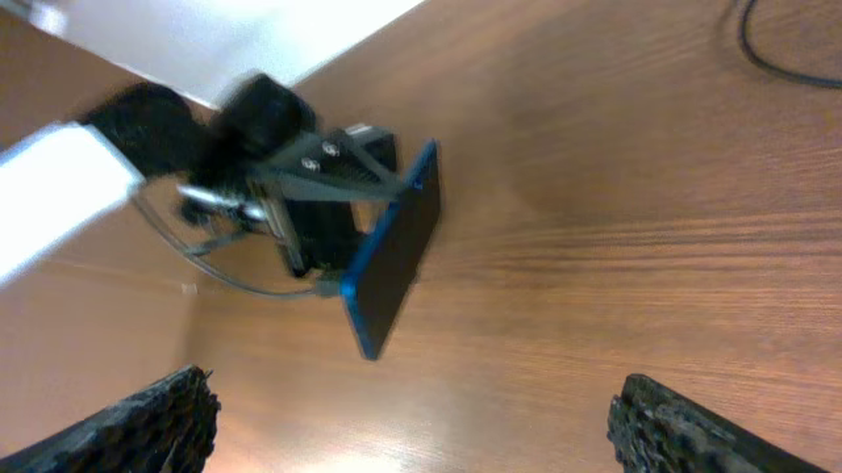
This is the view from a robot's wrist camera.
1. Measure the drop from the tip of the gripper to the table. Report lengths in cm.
Roughly 26 cm.
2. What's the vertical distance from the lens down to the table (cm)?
Roughly 33 cm.
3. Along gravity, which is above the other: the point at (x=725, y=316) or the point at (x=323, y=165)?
The point at (x=323, y=165).
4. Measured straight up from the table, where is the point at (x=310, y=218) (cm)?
Roughly 17 cm.
